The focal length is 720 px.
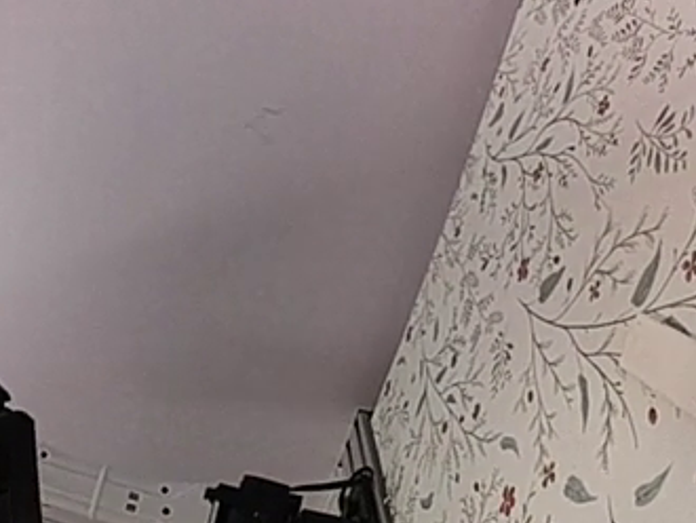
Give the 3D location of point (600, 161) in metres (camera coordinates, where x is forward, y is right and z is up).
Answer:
(0.420, 0.154, 0.061)

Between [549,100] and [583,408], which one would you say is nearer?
[583,408]

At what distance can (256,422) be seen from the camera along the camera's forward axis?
2.686ft

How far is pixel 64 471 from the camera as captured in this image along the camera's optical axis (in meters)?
0.56

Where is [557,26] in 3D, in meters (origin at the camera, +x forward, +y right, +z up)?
(0.548, 0.171, 0.190)

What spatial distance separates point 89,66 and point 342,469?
1.735 feet

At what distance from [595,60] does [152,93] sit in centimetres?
45.1

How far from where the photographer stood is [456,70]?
73.3cm

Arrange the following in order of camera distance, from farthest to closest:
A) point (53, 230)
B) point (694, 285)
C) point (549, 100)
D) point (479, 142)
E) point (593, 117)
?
point (53, 230) → point (479, 142) → point (549, 100) → point (593, 117) → point (694, 285)

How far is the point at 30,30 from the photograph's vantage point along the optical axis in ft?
2.24

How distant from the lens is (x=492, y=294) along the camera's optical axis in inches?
21.26

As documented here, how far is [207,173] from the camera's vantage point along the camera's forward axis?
29.18 inches

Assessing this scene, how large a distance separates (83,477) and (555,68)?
0.51 m

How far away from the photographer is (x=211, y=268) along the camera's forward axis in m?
0.77

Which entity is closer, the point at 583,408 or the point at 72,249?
the point at 583,408

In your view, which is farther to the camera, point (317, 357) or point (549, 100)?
point (317, 357)

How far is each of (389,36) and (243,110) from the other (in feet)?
0.56

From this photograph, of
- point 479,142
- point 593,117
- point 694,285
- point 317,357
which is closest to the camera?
point 694,285

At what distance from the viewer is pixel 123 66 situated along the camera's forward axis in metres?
0.70

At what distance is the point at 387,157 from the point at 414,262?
11.9 cm

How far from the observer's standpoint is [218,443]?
2.699ft

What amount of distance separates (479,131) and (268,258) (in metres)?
0.26

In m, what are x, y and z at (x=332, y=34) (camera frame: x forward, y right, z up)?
(0.715, -0.015, 0.232)
